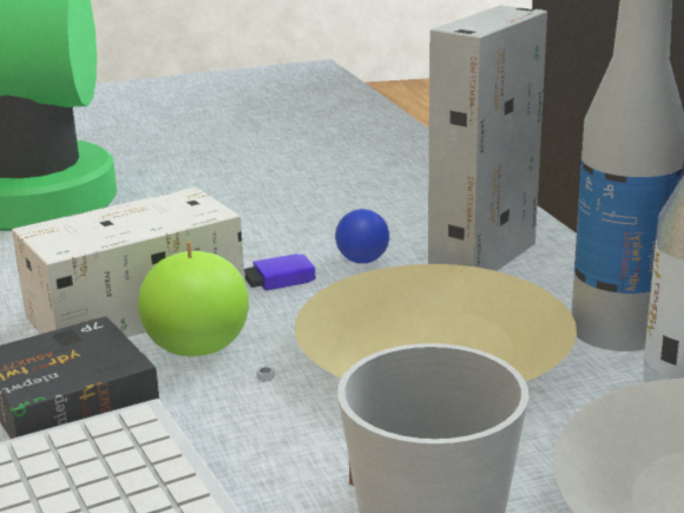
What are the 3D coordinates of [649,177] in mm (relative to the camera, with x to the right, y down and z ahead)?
(177, -46, 637)

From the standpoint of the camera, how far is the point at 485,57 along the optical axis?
0.708 m

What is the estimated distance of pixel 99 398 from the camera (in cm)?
61.7

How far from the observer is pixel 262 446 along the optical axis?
1.973ft

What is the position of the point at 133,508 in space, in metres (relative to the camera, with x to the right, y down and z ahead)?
(-0.098, 0.119, 0.529)

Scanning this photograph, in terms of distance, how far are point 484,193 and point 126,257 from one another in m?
0.239

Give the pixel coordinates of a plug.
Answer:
(281, 271)

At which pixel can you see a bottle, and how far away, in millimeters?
(627,170), 637 millimeters

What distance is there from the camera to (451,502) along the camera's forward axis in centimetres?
44.7

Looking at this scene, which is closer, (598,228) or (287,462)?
(287,462)

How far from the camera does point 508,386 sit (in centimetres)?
48.1

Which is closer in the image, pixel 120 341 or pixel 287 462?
pixel 287 462

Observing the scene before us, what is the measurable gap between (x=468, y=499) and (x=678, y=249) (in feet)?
0.726

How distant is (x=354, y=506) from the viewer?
1.807ft

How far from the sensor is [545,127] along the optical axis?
1451 mm

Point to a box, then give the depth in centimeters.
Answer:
(116, 256), 69.4 centimeters

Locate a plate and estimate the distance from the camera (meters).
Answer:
[435, 316], 0.725 meters

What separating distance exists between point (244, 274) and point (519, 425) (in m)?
0.366

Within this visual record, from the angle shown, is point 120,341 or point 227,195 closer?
point 120,341

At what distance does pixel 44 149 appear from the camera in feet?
2.915

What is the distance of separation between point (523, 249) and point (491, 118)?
0.127 m
